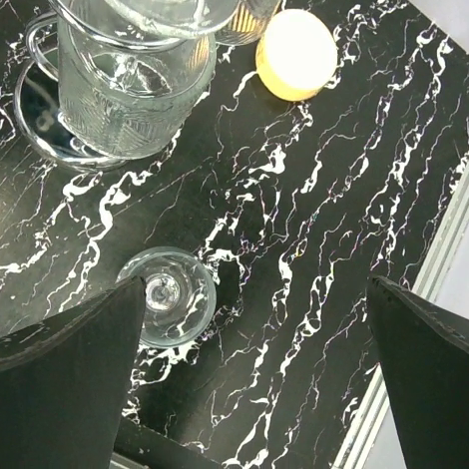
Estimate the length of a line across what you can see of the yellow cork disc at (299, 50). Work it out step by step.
True size ≈ 11.0 cm
Opposite edges: (265, 84), (325, 25)
Apparent size = √((325 - 265)² + (84 - 25)²) = 84 px
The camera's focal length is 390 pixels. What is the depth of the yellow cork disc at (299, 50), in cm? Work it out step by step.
Depth = focal length × true size / apparent size = 390 × 11.0 / 84 = 51.1 cm
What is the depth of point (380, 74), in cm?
57.5
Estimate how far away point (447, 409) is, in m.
0.09
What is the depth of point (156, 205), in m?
0.46
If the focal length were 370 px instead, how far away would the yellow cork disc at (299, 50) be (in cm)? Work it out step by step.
Depth = focal length × true size / apparent size = 370 × 11.0 / 84 = 48.5 cm
